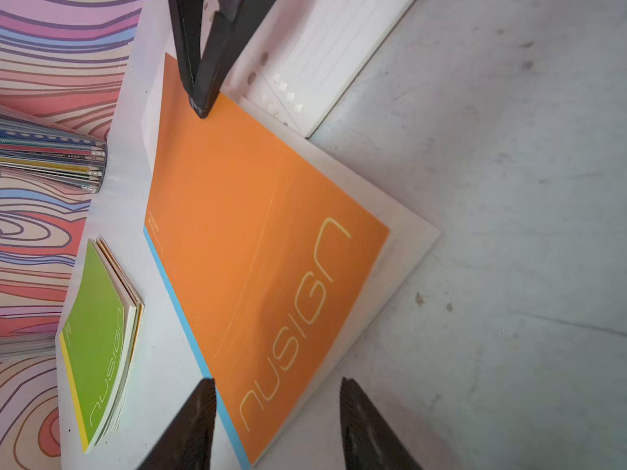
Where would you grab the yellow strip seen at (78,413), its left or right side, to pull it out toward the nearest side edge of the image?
left

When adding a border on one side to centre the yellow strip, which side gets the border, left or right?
left

